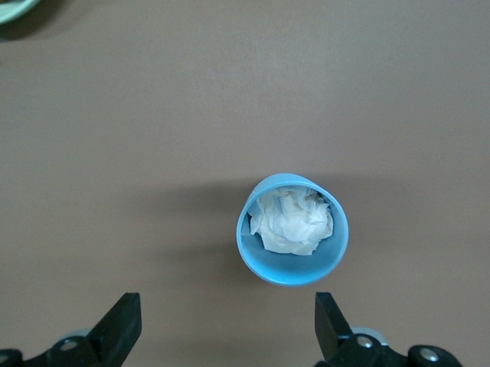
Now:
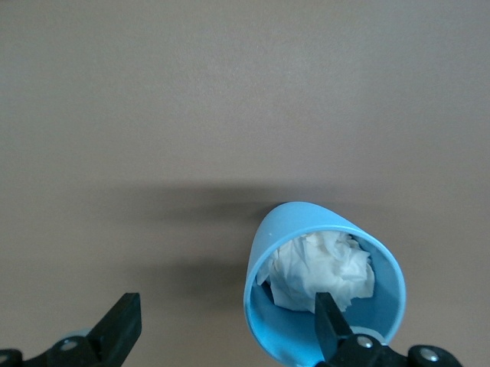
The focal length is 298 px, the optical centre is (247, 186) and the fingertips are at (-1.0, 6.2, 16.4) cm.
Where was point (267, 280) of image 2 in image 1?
[258, 231]
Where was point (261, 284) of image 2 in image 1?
[253, 233]
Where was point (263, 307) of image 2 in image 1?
[255, 249]
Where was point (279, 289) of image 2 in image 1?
[267, 237]
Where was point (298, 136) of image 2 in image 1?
[279, 123]
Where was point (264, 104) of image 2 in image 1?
[251, 99]
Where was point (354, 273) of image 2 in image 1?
[319, 219]
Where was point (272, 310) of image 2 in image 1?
[263, 252]
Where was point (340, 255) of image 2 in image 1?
[307, 207]
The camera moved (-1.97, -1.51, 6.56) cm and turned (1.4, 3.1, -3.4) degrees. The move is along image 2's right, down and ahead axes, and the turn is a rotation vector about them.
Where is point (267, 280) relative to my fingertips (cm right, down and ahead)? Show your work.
Same point in image 1: (258, 231)
Lens distortion: small
Without the rotation = (258, 231) rotated by (-1.4, -3.1, 3.4) degrees = (239, 239)
Parallax in y = 239 − 280 = -41 px
Pixels from centre = 239 − 186 = 53 px
Depth = (focal length × move down − pixels from centre × move ahead) / parallax = (298 × (-1.51) − 53 × 6.56) / (-41) = (-449.98 − 347.68) / (-41) = -797.66 / (-41) = 19.5 cm
Right of the camera = (x − centre x) × depth / focal length = (267 − 247) × 19.5 / 298 = 1.3 cm
Down from the camera = (y − centre y) × depth / focal length = (280 − 186) × 19.5 / 298 = 6.2 cm
Offset = (right, down, depth) − fingertips = (1.3, 6.2, 19.5) − (-1.0, 6.2, 16.4) = (2.3, 0.0, 3.1) cm
Is that point where the fingertips would close? no
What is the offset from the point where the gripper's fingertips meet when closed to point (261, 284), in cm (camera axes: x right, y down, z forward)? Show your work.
Same point in image 1: (253, 233)
Lens distortion: small
Without the rotation = (253, 233) rotated by (-1.4, -3.1, 3.4) degrees = (234, 240)
Parallax in y = 240 − 284 = -44 px
Pixels from centre = 240 − 186 = 54 px
Depth = (focal length × move down − pixels from centre × move ahead) / parallax = (298 × (-1.51) − 54 × 6.56) / (-44) = (-449.98 − 354.24) / (-44) = -804.22 / (-44) = 18.3 cm
Right of the camera = (x − centre x) × depth / focal length = (261 − 247) × 18.3 / 298 = 0.9 cm
Down from the camera = (y − centre y) × depth / focal length = (284 − 186) × 18.3 / 298 = 6.0 cm
Offset = (right, down, depth) − fingertips = (0.9, 6.0, 18.3) − (-1.0, 6.2, 16.4) = (1.9, -0.2, 1.9) cm
Is that point where the fingertips would close? no
